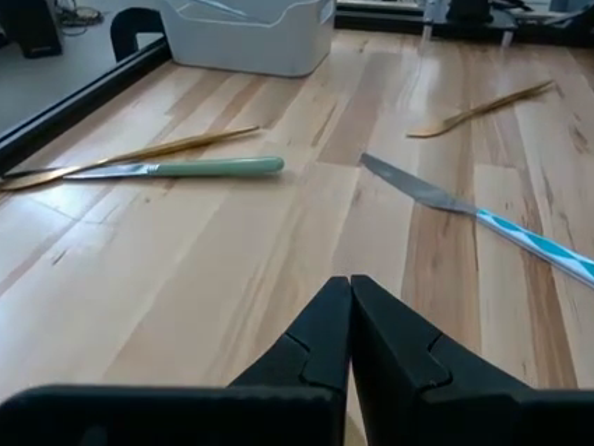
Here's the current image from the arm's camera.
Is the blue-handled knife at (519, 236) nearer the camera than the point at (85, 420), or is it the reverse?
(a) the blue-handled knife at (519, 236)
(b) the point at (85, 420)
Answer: b
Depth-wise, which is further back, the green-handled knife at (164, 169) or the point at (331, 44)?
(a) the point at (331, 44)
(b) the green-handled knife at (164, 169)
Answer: a
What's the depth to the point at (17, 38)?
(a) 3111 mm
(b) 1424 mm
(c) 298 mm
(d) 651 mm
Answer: a
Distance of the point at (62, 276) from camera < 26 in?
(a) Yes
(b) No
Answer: a
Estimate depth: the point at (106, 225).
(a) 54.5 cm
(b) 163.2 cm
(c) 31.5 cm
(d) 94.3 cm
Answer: c
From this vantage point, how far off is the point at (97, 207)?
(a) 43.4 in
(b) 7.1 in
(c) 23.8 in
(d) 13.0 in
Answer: d
